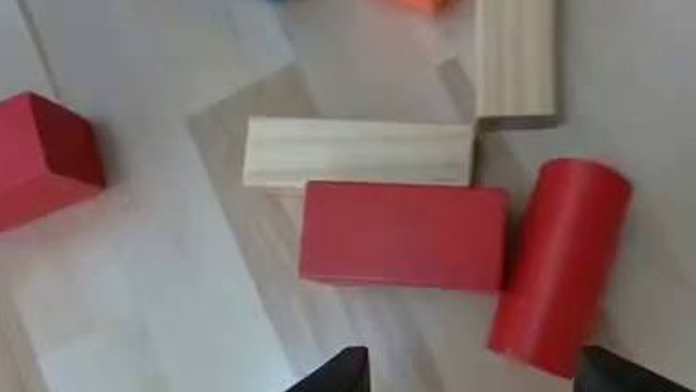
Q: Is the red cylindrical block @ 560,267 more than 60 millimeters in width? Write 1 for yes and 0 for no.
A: 0
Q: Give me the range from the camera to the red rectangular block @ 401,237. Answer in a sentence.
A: From the look of it, the red rectangular block @ 401,237 is 173 millimeters from the camera.
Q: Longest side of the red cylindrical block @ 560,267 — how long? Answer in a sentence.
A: Taking its longest dimension, the red cylindrical block @ 560,267 measures about 60 millimeters.
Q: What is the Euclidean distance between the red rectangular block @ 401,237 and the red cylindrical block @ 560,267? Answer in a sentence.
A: The straight-line distance between the red rectangular block @ 401,237 and the red cylindrical block @ 560,267 is 46 millimeters.
